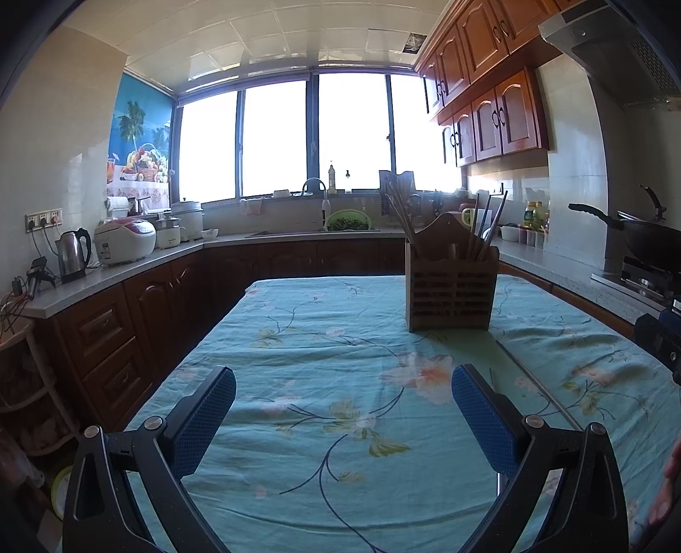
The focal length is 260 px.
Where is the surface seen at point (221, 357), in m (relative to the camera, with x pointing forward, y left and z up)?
(0.327, 0.171, -0.091)

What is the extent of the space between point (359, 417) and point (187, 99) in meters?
2.839

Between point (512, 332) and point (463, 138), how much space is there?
1621 millimetres

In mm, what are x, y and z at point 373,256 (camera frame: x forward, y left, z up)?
(1461, -158, 194)

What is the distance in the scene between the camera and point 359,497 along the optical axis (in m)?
0.145

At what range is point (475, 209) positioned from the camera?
1.217 metres

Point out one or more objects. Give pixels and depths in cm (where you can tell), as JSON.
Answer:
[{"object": "white rice cooker", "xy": [124, 240], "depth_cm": 85.0}, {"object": "green bowl", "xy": [349, 220], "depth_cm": 169.1}, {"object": "steel kettle", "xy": [73, 254]}, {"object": "teal flowered cloth", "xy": [323, 340], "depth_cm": 37.9}, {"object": "window", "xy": [276, 141]}, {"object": "tap", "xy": [326, 206], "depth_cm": 176.2}]

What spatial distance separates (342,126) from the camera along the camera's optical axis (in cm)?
187.1

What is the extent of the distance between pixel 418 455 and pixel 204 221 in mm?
2221

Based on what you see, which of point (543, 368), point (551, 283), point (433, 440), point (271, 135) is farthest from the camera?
point (271, 135)

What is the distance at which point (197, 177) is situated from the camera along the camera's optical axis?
1.939m

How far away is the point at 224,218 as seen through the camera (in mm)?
1886

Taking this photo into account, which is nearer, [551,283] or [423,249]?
[423,249]

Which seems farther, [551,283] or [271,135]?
[271,135]

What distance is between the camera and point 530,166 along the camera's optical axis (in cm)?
110.5

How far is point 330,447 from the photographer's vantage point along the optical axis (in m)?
0.194

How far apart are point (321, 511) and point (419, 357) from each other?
0.235 meters

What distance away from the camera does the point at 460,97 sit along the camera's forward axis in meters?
1.159
